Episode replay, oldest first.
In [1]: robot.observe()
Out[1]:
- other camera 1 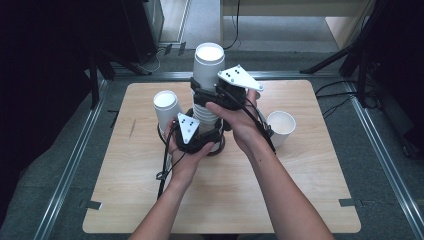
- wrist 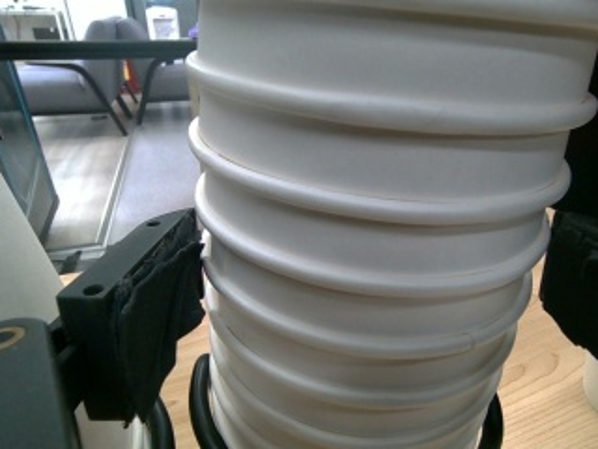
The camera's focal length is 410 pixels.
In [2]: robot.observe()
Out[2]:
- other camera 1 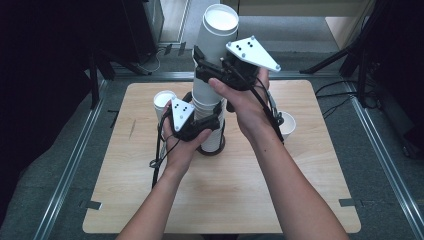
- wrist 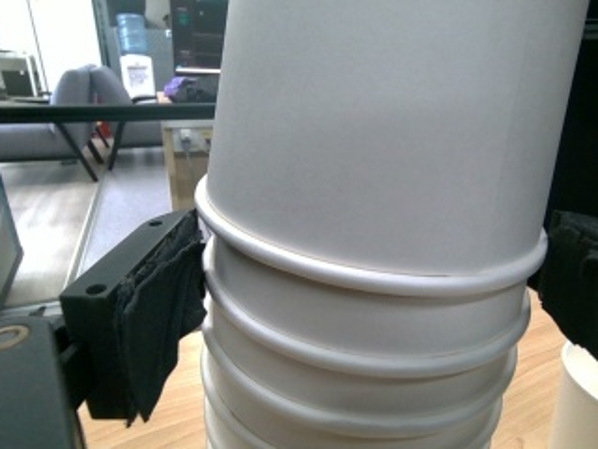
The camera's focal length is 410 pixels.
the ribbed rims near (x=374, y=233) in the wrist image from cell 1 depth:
5.9 cm
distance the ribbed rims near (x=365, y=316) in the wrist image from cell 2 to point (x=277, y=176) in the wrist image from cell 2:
2.6 cm
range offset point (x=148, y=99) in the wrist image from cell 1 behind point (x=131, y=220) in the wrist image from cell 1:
139.3 cm
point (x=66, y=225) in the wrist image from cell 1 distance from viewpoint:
186.5 cm
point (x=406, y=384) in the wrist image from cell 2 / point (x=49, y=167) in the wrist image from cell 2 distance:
384.9 cm
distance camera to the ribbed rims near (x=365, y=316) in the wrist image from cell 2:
6.4 cm
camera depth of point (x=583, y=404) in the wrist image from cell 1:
26.7 cm
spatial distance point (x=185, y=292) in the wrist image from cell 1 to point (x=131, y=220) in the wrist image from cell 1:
196.7 cm
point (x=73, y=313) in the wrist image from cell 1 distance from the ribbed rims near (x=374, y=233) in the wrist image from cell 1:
4.8 cm
